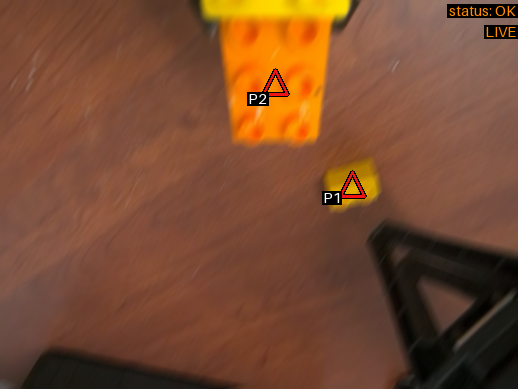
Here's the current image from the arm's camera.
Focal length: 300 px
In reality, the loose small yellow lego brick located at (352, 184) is 3.0 centimeters wide.
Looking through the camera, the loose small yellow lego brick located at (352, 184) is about 18.6 centimeters away.
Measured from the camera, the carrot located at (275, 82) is 8.9 centimeters away.
